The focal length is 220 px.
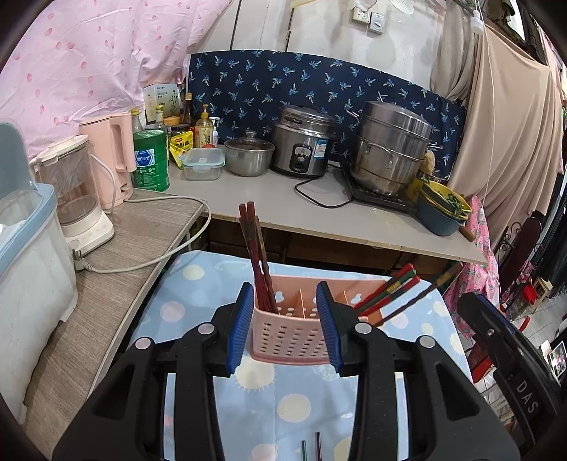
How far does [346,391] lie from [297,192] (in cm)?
60.7

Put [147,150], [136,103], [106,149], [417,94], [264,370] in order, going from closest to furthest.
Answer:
[264,370] < [106,149] < [147,150] < [136,103] < [417,94]

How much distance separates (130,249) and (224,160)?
463 mm

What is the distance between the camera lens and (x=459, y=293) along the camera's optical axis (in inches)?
28.42

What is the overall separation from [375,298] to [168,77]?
3.698ft

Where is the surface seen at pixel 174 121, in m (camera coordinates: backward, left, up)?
(-0.775, 0.479, 0.473)

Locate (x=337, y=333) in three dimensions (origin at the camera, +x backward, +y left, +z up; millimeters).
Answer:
(-76, -21, -40)

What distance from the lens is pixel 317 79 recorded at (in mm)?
810

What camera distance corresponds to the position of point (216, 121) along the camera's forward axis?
100.0cm

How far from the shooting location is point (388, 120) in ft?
1.93

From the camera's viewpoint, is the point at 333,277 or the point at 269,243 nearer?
the point at 333,277

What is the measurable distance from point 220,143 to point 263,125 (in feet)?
0.84

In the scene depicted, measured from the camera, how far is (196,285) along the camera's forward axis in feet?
1.32

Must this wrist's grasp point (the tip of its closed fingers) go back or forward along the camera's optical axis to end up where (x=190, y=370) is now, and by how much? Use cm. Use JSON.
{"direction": "back", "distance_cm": 7.6}

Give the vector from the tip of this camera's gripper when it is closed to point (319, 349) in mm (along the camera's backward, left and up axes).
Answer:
(-146, -51, -136)

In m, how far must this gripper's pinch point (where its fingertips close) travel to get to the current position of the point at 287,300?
0.18

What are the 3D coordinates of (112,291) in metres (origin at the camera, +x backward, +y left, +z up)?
(-0.274, 0.290, -0.104)

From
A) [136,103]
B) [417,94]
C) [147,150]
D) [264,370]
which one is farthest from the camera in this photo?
[417,94]

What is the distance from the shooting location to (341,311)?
0.296ft

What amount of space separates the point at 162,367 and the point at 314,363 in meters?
0.31

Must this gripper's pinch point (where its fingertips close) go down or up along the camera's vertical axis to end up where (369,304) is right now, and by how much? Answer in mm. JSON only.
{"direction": "down", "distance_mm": 54}

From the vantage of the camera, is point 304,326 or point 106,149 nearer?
point 304,326

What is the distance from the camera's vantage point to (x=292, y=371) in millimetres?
292

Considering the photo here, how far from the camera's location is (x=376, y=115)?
61.5 cm

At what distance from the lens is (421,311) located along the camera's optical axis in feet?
1.36

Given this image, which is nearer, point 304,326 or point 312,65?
point 304,326

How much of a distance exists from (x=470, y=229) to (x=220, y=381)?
3.683 ft
